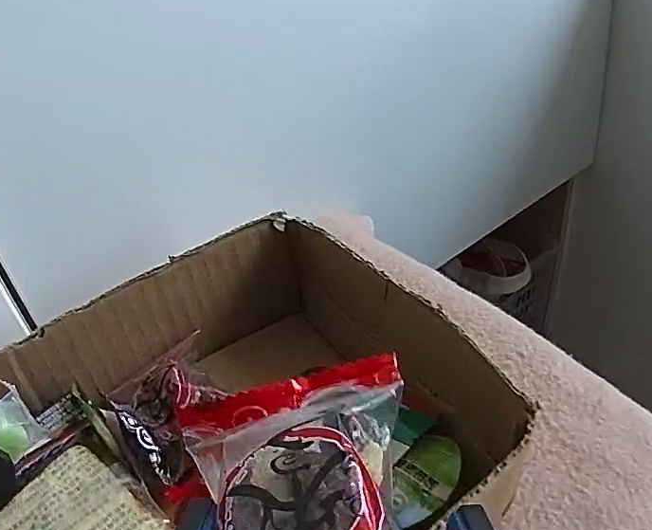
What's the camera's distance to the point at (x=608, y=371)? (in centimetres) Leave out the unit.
78.2
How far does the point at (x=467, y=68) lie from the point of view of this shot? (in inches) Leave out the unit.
17.5
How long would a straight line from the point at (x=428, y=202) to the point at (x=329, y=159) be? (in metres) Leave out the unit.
0.128
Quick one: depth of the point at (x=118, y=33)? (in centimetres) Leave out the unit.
26.1
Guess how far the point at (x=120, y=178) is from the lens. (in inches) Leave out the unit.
11.7
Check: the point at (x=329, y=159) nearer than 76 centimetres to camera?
Yes
